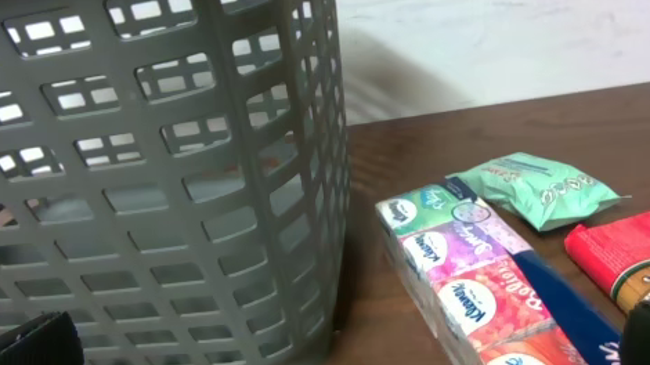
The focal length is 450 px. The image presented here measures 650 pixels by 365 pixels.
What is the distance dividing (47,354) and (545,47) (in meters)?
0.59

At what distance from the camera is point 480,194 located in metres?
0.39

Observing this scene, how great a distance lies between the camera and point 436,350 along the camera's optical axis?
28.4 cm

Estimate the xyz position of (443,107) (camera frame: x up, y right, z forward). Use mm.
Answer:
(101, 159, 592)

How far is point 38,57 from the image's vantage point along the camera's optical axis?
14.8cm

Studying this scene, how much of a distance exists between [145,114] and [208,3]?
0.04m

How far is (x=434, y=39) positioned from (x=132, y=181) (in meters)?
0.46

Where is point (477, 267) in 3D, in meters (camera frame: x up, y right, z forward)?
(-0.050, 0.091, 0.260)

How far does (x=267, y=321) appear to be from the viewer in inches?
9.41

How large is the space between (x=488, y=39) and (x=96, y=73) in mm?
498

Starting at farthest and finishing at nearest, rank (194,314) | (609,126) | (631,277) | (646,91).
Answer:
(646,91)
(609,126)
(631,277)
(194,314)

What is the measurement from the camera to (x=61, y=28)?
0.41 metres

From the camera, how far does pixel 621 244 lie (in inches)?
11.24

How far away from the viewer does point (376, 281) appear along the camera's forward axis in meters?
0.35

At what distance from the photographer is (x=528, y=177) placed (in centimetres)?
35.8

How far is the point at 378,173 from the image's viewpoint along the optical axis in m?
0.49

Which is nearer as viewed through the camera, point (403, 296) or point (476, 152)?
point (403, 296)

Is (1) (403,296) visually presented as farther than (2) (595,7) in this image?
No

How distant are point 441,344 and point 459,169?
0.23 metres

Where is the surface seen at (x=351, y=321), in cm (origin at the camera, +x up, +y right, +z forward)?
(-10.0, 2.0, 32.2)

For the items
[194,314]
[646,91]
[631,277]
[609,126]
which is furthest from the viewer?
[646,91]

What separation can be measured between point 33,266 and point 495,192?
0.33 m

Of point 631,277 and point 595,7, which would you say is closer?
point 631,277
